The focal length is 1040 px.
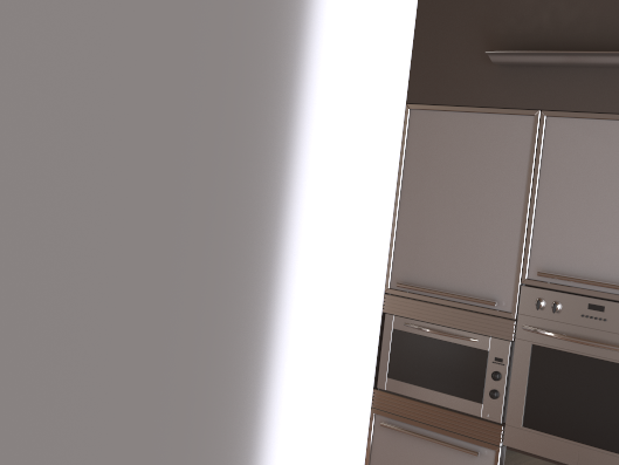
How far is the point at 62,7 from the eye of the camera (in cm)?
56

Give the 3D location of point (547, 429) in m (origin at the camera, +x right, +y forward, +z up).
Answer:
(0.83, 3.73, -0.69)

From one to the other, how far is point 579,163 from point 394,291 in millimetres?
916

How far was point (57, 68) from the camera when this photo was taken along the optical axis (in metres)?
0.56

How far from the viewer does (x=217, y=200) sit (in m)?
0.67

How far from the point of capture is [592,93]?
3.65 meters

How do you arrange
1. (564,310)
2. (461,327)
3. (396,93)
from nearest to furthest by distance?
(396,93) < (564,310) < (461,327)

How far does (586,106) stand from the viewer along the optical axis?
3659mm

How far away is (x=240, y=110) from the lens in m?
0.67

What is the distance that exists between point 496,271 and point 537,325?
0.26 meters

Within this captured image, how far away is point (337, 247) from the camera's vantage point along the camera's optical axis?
0.77 metres

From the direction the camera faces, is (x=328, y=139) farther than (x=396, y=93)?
No

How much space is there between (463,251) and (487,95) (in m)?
0.59

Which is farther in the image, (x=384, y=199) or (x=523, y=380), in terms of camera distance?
(x=523, y=380)

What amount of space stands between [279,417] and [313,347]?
0.06m

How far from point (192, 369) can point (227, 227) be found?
3.7 inches

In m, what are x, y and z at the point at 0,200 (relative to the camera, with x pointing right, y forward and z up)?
(-0.17, 0.55, 0.02)

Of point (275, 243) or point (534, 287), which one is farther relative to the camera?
point (534, 287)

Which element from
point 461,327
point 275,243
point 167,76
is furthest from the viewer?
point 461,327

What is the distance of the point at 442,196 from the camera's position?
405 centimetres

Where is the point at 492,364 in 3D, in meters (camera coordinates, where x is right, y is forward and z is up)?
(0.67, 3.88, -0.48)

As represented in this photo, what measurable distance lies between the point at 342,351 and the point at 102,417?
262mm

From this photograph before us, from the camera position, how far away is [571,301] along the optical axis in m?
3.68
